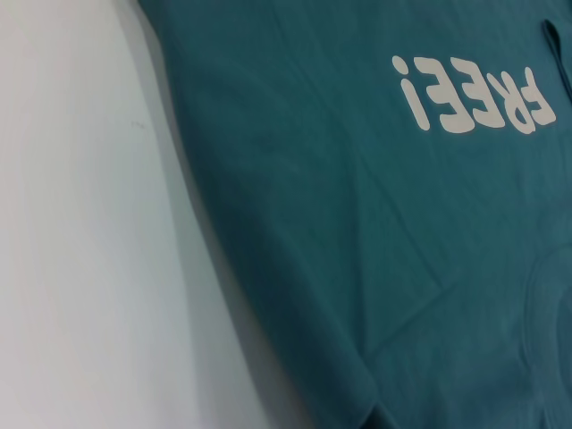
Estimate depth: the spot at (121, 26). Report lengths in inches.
Somewhere near 8.8 inches.
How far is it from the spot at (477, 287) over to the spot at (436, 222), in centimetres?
~3.7 centimetres
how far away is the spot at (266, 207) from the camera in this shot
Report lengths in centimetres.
21.4 centimetres.
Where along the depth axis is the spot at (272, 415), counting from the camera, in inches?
It's about 7.5 inches away.
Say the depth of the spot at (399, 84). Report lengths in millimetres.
I'd estimate 309 millimetres.
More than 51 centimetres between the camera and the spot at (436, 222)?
nope
